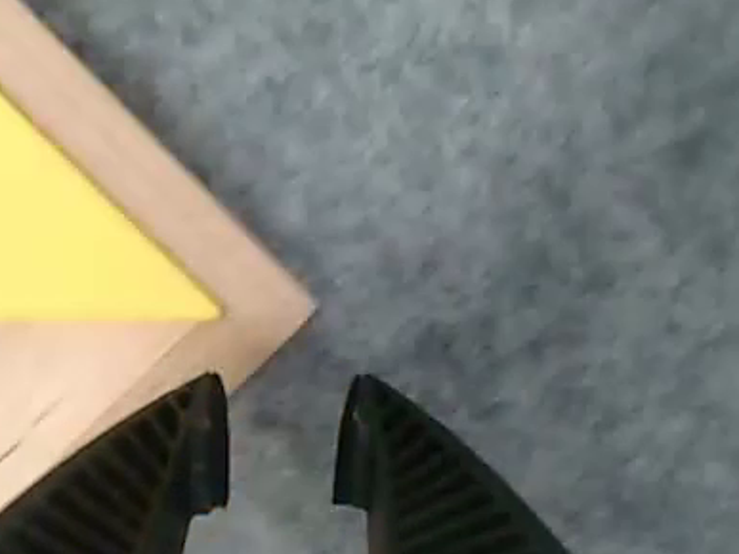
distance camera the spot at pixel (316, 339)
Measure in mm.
151 mm

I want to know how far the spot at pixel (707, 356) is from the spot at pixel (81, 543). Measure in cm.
12.7 cm

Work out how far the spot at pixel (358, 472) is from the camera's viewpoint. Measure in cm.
11.7 cm

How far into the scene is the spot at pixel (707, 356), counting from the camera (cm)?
17.5 cm

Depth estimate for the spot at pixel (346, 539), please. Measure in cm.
16.3 cm

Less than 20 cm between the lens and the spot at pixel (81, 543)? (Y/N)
Y

